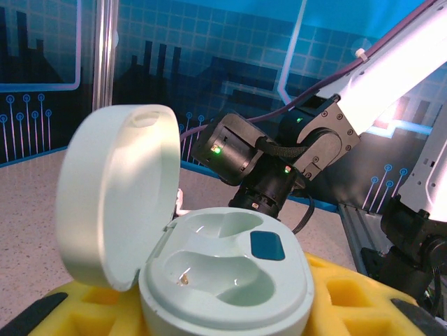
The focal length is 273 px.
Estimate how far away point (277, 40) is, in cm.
65.7
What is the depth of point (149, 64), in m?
0.755
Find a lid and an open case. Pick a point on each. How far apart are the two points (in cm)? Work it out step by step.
Lid: at (115, 203), depth ≈ 6.2 cm
Open case: at (230, 281), depth ≈ 6.2 cm
Gap across the image ≈ 3.2 cm
Depth gap = 6.2 − 6.2 = 0.0 cm
Straight-line distance = √(gap across the image² + depth gap²) = √(3.2² + 0.0²) = 3.2 cm
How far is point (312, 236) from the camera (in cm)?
53.8
